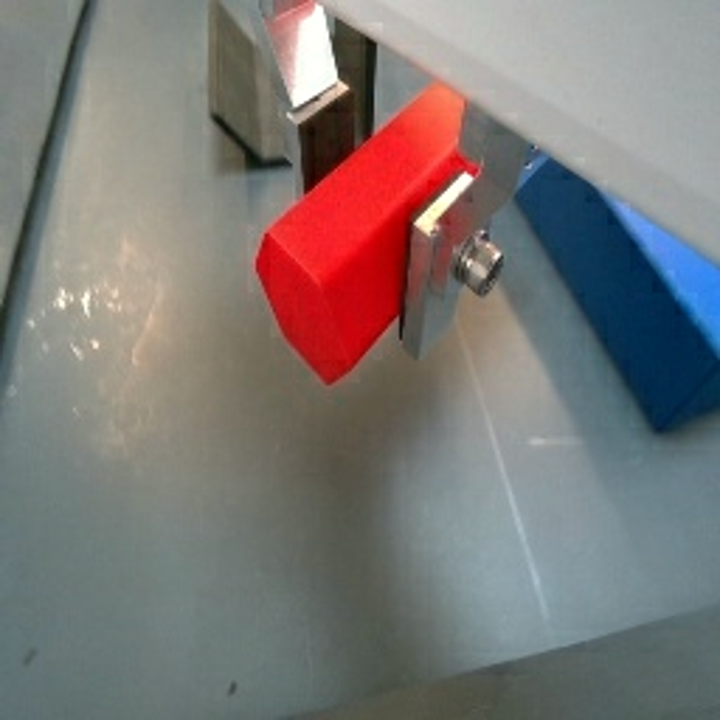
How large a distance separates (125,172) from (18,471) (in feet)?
0.546

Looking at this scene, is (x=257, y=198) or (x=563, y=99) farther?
(x=257, y=198)

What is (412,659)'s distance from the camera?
0.173 m

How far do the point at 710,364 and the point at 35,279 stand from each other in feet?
1.149

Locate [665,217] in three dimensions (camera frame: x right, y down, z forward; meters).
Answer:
(0.044, -0.015, 0.061)

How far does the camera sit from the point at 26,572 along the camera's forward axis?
18.6 centimetres

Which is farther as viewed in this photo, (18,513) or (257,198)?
(257,198)

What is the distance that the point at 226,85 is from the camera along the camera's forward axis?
0.966 feet

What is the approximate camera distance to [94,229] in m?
0.277

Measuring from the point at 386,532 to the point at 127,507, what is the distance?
11.8cm

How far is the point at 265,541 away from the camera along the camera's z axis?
19.3 cm

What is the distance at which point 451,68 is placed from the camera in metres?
0.076

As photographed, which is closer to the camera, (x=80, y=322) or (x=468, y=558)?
(x=468, y=558)

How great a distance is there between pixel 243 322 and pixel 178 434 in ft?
0.192

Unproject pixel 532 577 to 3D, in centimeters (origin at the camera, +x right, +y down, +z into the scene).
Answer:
(7.8, 7.0, 18.7)

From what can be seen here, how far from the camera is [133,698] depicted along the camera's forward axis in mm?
166

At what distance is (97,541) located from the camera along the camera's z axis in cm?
19.2

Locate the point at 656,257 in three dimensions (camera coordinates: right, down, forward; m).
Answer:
(0.142, -0.036, 0.202)

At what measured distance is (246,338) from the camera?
241mm

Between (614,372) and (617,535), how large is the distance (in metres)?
0.070

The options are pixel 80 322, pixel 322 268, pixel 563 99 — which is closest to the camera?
pixel 563 99

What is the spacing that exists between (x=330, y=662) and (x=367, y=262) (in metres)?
0.121

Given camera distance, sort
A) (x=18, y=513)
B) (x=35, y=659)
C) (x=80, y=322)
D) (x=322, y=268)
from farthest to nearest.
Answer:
(x=80, y=322) > (x=18, y=513) > (x=35, y=659) > (x=322, y=268)
